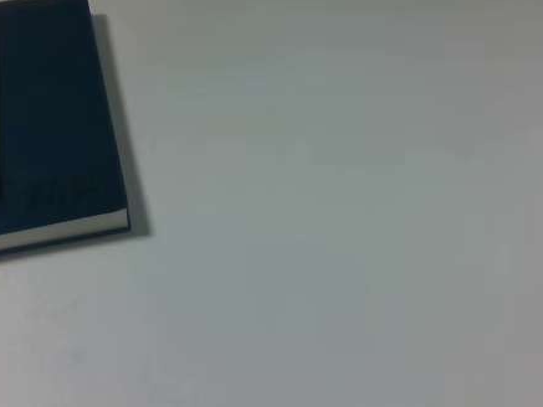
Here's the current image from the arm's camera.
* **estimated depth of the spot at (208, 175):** 473 mm
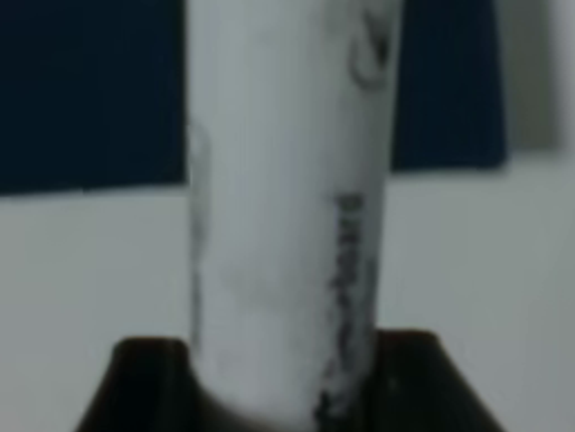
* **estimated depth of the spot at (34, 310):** 288 mm
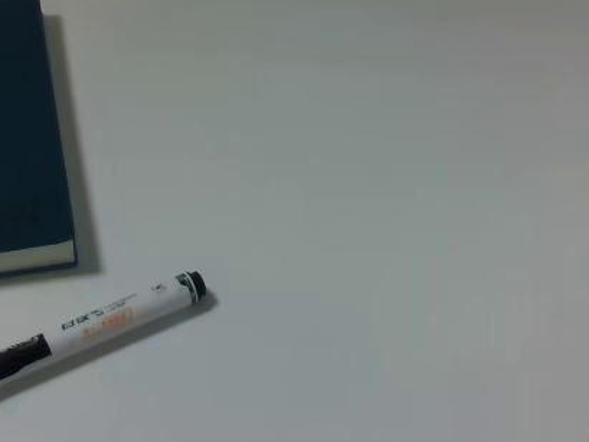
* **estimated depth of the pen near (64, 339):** 399 mm
